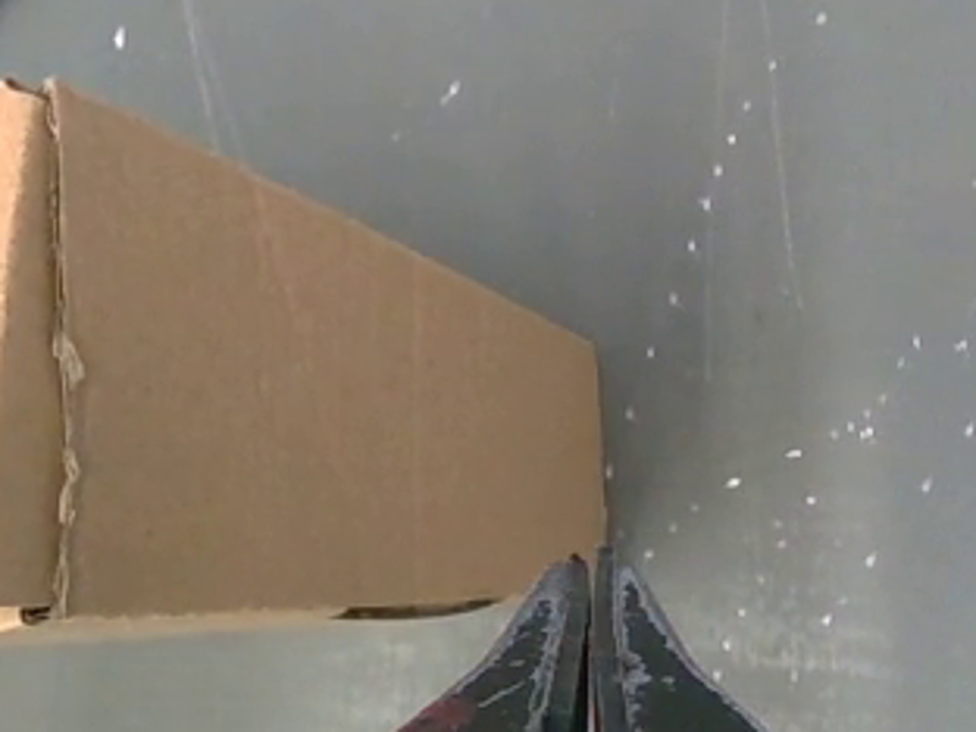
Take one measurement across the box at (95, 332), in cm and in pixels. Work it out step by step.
Real size: about 5.9 cm
Opposite edges: (79, 95), (116, 616)
Apparent size = sqrt((116 - 79)^2 + (616 - 95)^2) = 522 px
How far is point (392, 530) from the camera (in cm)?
19.7
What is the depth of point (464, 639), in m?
0.305
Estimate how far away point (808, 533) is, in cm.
28.3
